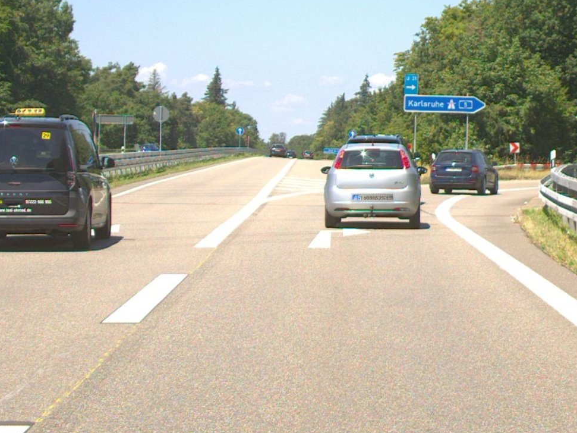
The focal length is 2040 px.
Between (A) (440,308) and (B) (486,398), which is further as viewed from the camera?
(A) (440,308)

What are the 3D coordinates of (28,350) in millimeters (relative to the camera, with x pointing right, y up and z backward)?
(-1869, -949, -14739)

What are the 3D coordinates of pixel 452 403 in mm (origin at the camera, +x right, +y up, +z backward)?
(946, -1070, -11734)

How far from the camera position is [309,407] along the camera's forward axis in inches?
460

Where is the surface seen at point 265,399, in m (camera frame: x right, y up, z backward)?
(-0.13, -1.06, -11.91)

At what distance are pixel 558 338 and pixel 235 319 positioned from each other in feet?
9.72

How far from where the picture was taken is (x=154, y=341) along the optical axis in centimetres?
1536

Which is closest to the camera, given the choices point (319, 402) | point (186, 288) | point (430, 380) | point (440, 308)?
point (319, 402)

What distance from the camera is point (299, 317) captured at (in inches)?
685

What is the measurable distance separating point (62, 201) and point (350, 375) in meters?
13.0

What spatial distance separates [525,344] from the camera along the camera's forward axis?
15.2 meters

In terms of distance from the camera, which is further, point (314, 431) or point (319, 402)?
point (319, 402)

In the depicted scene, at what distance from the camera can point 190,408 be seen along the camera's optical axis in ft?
38.0

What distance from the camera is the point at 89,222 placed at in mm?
26146

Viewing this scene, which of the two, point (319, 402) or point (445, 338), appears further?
point (445, 338)

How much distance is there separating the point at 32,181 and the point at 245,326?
371 inches

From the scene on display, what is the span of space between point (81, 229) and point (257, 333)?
9.99m

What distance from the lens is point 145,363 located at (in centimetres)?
1389

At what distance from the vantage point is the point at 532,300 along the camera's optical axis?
19.2 meters

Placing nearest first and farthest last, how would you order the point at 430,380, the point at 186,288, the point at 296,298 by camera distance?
the point at 430,380
the point at 296,298
the point at 186,288

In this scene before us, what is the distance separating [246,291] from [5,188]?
6.48 meters

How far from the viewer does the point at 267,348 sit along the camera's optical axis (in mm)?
14827

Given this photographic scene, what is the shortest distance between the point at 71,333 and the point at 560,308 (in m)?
4.89
